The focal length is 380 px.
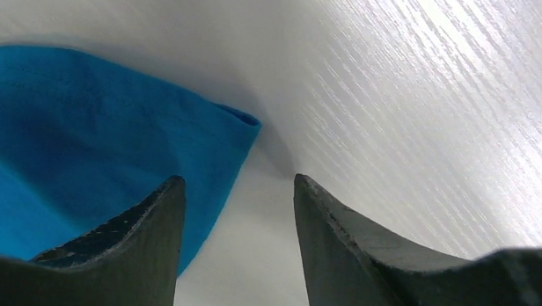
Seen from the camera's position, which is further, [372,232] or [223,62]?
[223,62]

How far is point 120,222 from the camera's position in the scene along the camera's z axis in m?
0.094

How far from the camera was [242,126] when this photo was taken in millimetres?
144

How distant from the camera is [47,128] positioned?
0.464 feet

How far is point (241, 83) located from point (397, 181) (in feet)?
0.241

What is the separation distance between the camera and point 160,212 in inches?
4.06

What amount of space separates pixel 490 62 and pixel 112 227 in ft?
0.423

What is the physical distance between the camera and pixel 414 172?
0.154 meters

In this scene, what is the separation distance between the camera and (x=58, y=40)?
13.3cm

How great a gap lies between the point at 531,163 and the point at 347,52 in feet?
0.273

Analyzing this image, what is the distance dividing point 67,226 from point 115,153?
0.043 m

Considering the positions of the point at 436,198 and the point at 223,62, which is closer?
the point at 223,62

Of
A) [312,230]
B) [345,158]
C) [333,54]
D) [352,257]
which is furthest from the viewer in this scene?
[345,158]

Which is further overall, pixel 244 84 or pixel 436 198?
pixel 436 198

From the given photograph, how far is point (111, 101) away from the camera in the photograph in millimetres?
138

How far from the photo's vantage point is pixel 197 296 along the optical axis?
0.197m

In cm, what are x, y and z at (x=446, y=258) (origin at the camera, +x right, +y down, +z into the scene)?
(3.3, 2.0, 7.5)

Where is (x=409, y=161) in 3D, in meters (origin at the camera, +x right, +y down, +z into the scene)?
(0.053, 0.003, 0.151)

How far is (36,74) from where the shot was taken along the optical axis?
0.133 metres

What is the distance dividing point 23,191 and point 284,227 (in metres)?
0.115

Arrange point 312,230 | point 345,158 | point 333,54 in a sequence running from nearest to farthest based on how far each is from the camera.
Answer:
point 312,230 < point 333,54 < point 345,158

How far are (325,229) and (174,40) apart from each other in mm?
84

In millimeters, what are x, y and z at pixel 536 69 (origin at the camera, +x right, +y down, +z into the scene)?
(88, -28, 131)
